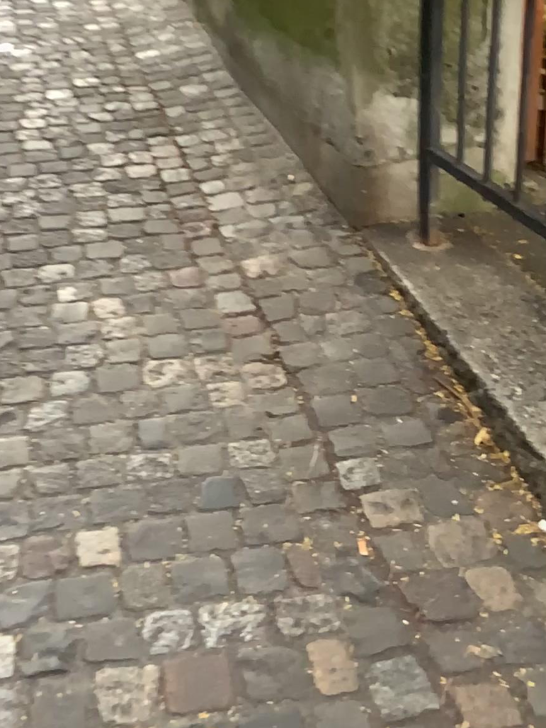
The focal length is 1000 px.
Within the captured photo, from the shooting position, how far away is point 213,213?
295 cm

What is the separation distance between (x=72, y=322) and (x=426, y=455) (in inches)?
37.4

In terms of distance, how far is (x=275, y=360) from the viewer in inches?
91.4

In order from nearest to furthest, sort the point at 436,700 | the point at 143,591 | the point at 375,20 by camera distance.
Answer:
the point at 436,700, the point at 143,591, the point at 375,20

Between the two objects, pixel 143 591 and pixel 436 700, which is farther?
pixel 143 591

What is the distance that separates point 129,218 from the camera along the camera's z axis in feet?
9.63

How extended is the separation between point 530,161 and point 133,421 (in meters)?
1.24

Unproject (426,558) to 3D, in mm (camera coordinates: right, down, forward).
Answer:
(269, 340, 1810)

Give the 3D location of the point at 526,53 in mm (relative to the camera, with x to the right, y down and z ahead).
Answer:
(649, -795, 2538)

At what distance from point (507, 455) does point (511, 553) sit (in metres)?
0.26

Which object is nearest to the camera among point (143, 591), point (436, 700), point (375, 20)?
point (436, 700)

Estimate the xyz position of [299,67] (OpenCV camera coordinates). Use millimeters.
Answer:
(81, -904, 2994)

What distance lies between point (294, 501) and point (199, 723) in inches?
19.9

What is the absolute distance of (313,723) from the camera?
1.54 metres

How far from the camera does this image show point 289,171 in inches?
125

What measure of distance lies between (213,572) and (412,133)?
1.34 meters

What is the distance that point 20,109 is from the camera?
12.1 feet

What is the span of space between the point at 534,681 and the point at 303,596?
0.39 metres

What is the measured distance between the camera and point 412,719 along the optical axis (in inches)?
60.9

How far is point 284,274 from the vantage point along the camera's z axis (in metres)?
2.64

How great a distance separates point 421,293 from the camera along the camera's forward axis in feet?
8.13

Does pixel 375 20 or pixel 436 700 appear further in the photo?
pixel 375 20
